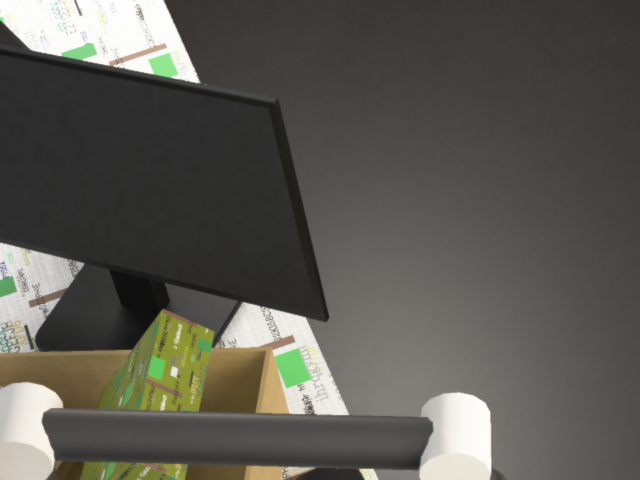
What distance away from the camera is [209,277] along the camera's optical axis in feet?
7.404

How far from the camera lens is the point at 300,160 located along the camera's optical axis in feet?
11.529

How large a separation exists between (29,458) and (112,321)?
0.692 m

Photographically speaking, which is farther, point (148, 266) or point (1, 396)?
point (148, 266)

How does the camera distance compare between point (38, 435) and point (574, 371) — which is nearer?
point (38, 435)

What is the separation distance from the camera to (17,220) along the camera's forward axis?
2.346 metres

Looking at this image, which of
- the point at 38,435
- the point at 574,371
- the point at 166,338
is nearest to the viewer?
the point at 38,435

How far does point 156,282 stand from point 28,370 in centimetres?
20.3

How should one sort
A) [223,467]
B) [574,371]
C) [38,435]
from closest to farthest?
[38,435] → [223,467] → [574,371]

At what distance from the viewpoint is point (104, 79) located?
2081 millimetres

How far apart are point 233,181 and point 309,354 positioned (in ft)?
0.952

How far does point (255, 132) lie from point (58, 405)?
425mm

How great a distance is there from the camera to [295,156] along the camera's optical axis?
3523mm

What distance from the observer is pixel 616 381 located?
3.050 m

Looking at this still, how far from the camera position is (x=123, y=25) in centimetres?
279.9

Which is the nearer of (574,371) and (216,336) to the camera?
(216,336)

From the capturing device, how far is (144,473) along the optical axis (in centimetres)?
193.7

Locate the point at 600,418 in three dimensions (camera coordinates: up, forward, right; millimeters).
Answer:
(-270, 3004, 424)

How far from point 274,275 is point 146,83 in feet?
0.914

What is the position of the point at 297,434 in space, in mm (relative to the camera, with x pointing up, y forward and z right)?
(-166, 1692, -19)

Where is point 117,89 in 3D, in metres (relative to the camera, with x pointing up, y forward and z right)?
(0.158, 2.083, -0.212)

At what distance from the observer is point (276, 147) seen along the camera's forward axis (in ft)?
6.684

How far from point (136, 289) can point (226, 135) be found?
1.195 feet
